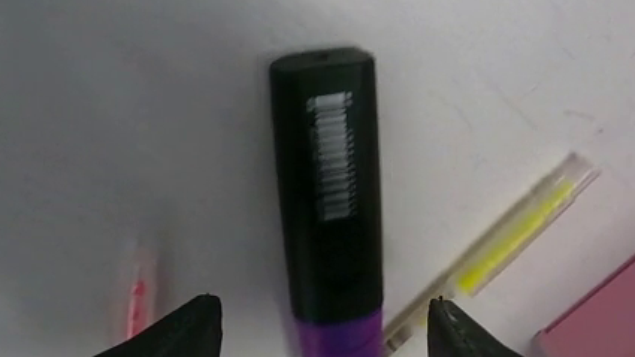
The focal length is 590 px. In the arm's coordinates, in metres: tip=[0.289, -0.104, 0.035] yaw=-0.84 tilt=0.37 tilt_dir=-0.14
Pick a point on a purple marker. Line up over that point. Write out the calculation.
Purple marker: at (321, 88)
Spot straight below the gripper: (313, 287)
Gap right in the image ≈ 0.005 m
Gap up in the image ≈ 0.053 m
Image right, in the arm's axes = (cos(yaw), sin(yaw)) = (cos(-0.84), sin(-0.84)) = (0.667, -0.745)
Image up, in the arm's axes = (-sin(yaw), cos(yaw)) = (0.745, 0.667)
Move = gap right × image right + gap up × image up = 0.005 × (0.667, -0.745) + 0.053 × (0.745, 0.667) = (0.043, 0.032) m
New position = tip + move = (0.289, -0.104) + (0.043, 0.032) = (0.332, -0.072) m
Length of the move = √(0.043² + 0.032²) = 0.054 m
Lined up before moving (within 0.02 m)? 0.054 ≥ 0.02, so no
